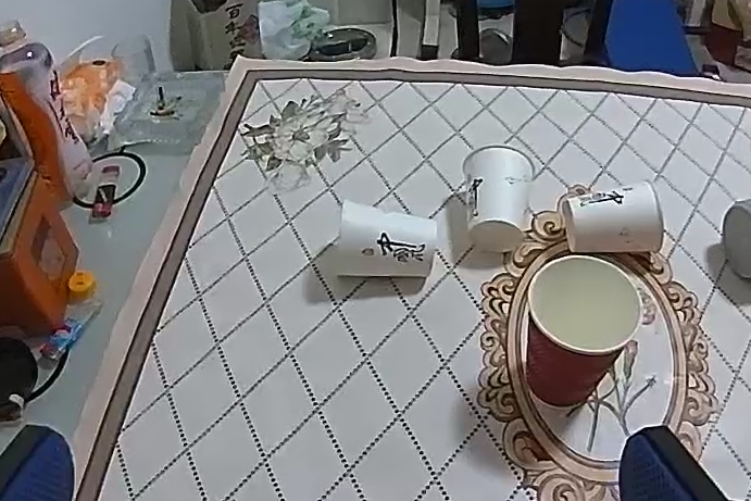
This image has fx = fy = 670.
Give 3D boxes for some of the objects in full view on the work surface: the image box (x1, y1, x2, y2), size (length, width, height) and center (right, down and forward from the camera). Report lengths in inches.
red paper cup: [525, 254, 641, 406], [3.4, 3.2, 4.4], [6.3, 3.0, 20.6] in
white paper cup: [331, 201, 437, 277], [3.7, 1.7, 2.7], [0.4, 0.0, 24.7] in
white paper cup: [465, 145, 535, 253], [3.4, 2.5, 2.7], [4.9, -1.8, 26.1] in

